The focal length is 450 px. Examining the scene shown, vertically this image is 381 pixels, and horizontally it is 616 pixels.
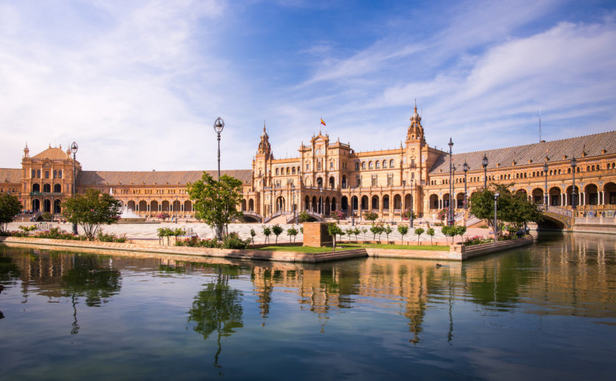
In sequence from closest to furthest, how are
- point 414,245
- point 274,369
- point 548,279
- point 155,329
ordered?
point 274,369 < point 155,329 < point 548,279 < point 414,245

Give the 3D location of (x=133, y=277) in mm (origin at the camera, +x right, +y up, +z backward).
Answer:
(-7236, -3610, -18656)

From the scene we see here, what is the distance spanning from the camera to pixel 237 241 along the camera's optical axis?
89.9ft

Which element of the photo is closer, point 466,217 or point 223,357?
point 223,357

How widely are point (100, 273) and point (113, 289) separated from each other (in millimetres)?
4477

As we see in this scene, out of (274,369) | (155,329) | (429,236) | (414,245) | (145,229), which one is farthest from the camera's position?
(145,229)

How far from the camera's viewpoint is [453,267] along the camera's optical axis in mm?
22422

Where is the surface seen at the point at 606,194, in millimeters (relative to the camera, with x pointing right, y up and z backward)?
(44029, -540, -66438)

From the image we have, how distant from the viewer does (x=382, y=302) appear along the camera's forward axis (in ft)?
45.1

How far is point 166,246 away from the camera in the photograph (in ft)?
94.7

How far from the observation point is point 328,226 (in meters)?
29.0

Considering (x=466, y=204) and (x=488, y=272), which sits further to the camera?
(x=466, y=204)

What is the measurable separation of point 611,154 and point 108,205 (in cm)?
6530

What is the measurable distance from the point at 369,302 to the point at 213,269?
9887mm

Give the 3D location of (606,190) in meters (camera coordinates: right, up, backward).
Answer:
(43.66, 0.00, -65.88)

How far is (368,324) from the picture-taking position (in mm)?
11148

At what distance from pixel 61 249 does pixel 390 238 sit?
26.0 metres

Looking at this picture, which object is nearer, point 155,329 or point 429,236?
point 155,329

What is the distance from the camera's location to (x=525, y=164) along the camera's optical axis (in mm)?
76000

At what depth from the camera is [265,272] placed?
20438mm

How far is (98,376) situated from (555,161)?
77.6 meters

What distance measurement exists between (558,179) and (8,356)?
73.9 m

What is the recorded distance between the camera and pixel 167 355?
898cm
